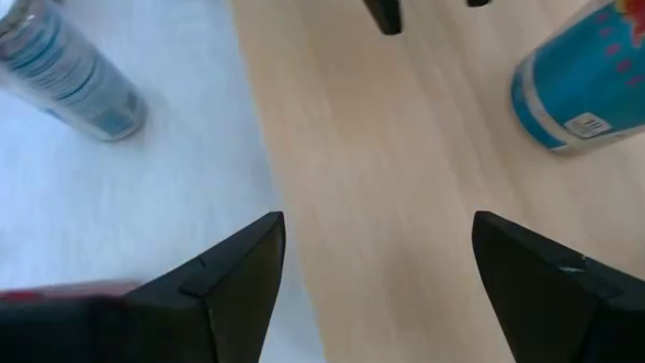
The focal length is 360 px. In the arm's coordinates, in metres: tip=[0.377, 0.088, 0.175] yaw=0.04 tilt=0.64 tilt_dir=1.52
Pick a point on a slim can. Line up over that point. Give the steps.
Slim can: at (49, 58)
Going straight down, the gripper lands at: (366, 243)
Gap right in the image ≈ -0.160 m
Gap up in the image ≈ 0.095 m
Image right, in the arm's axes = (cos(yaw), sin(yaw)) = (cos(0.04), sin(0.04)) = (0.999, 0.040)
Image up, in the arm's axes = (-sin(yaw), cos(yaw)) = (-0.040, 0.999)
Move = gap right × image right + gap up × image up = -0.160 × (0.999, 0.040) + 0.095 × (-0.040, 0.999) = (-0.164, 0.089) m
Target = tip + move = (0.377, 0.088) + (-0.164, 0.089) = (0.213, 0.177) m
Distance to move = √((-0.164)² + 0.089²) = 0.187 m
Lined up to begin with (within 0.02 m)? 0.187 ≥ 0.02, so no
